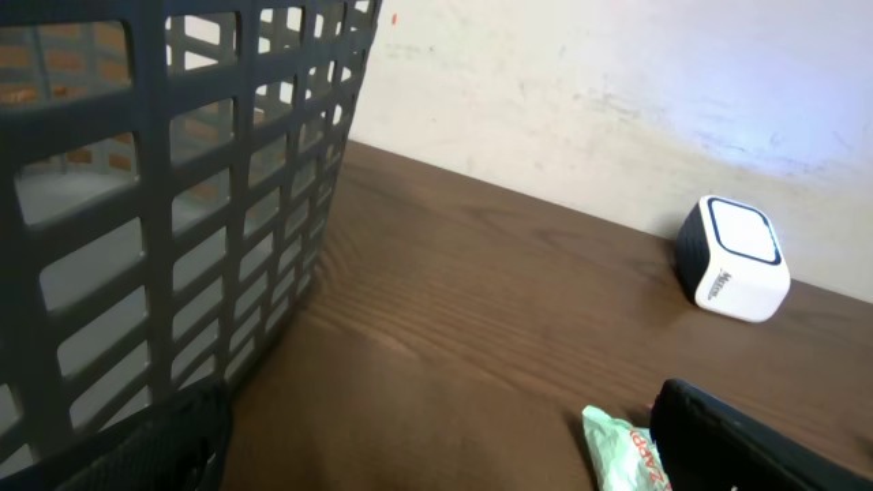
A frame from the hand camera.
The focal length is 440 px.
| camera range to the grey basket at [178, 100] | 0.112 meters |
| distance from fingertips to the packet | 0.220 meters |
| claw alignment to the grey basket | left by 0.066 meters, up by 0.056 meters |
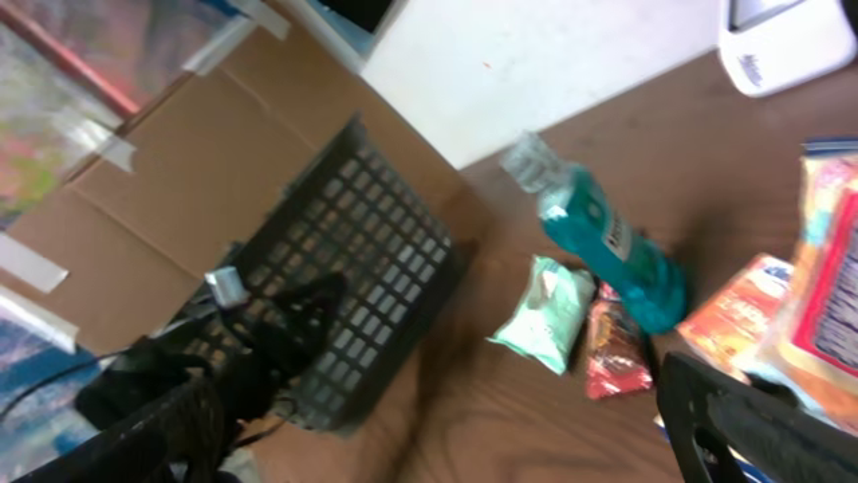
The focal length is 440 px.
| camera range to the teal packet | 0.380 meters |
